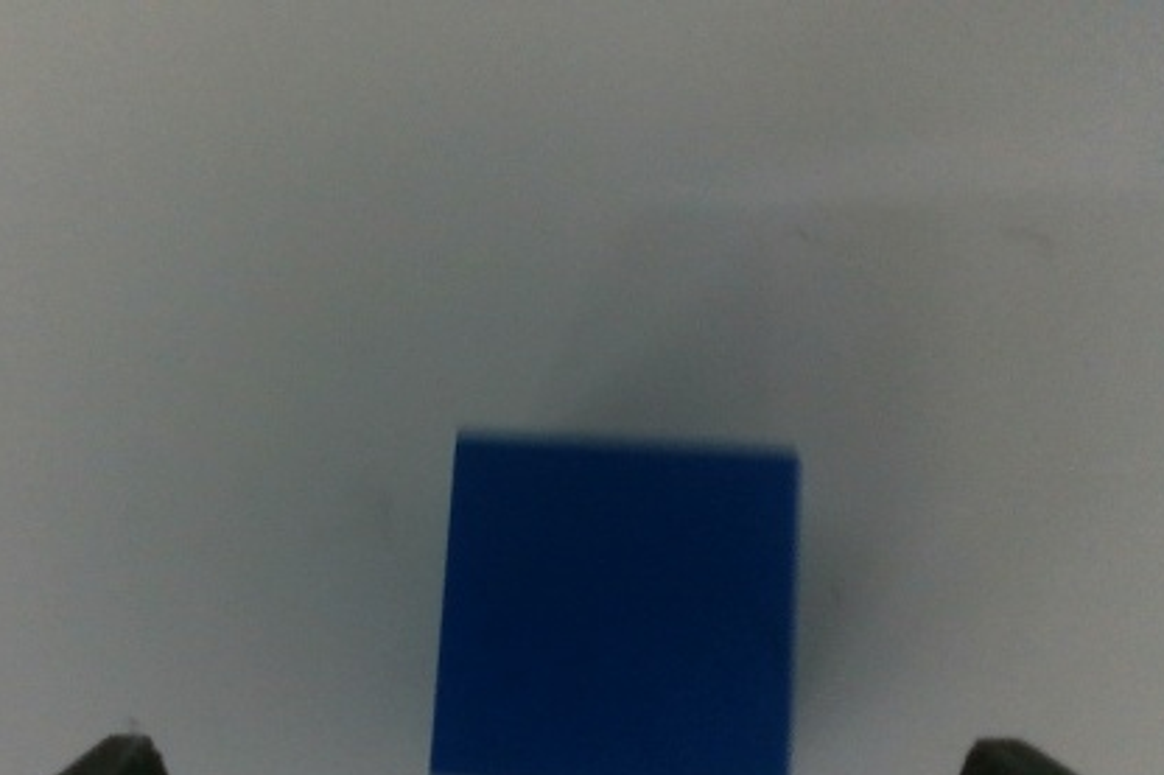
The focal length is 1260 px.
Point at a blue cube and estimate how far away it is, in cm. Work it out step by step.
Position in the image: (614, 656)
Edges: (443, 604), (791, 631)
Span in pixels = √((791 - 443)² + (631 - 604)²) = 349 px
Actual span ≈ 5.0 cm
Distance = focal length × actual span / span in pixels = 1260 × 5.0 / 349 = 18.1 cm
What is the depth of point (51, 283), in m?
0.253
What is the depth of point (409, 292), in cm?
24.0
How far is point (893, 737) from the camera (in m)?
0.223
